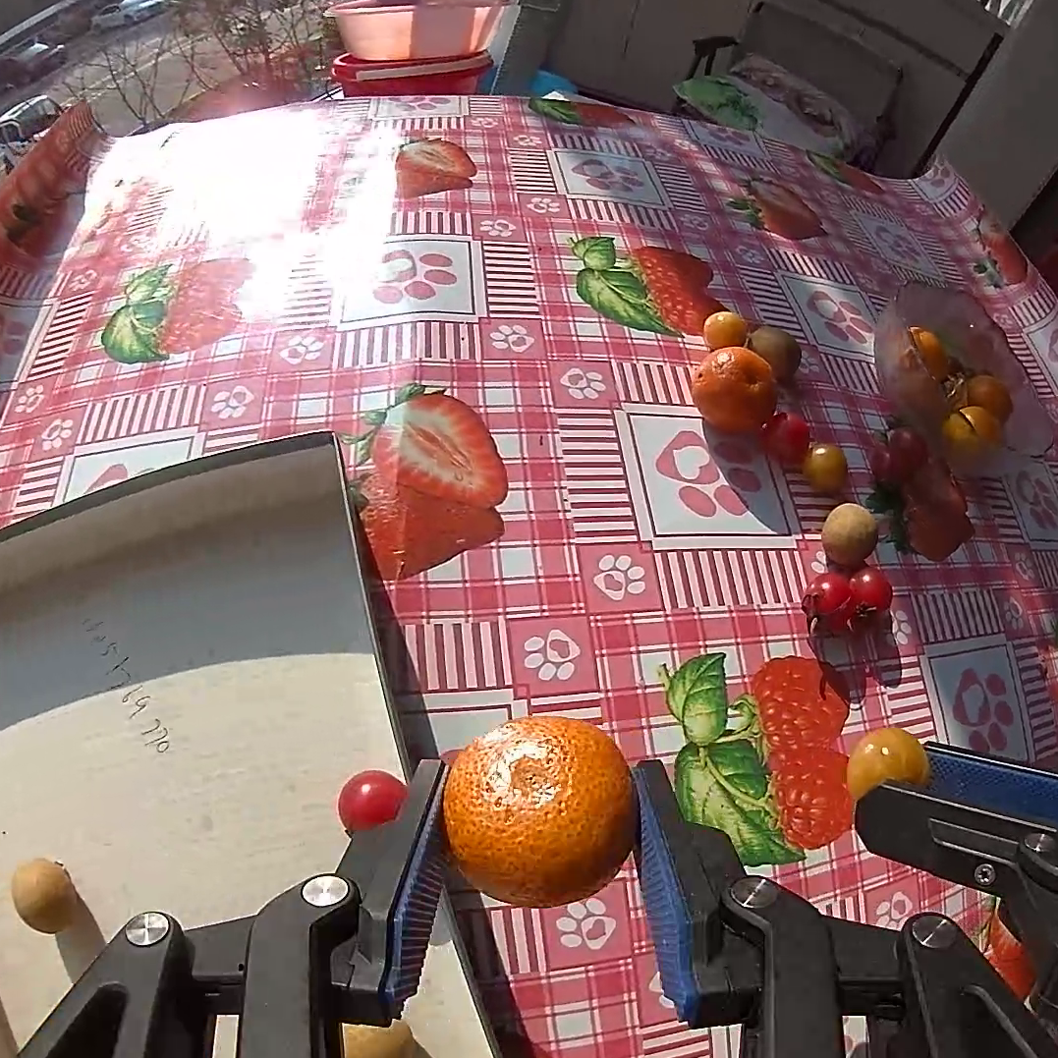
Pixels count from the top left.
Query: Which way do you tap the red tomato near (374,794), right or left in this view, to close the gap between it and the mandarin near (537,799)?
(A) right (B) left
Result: (A)
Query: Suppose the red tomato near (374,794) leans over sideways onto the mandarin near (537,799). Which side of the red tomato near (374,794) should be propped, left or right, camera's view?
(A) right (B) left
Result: (A)
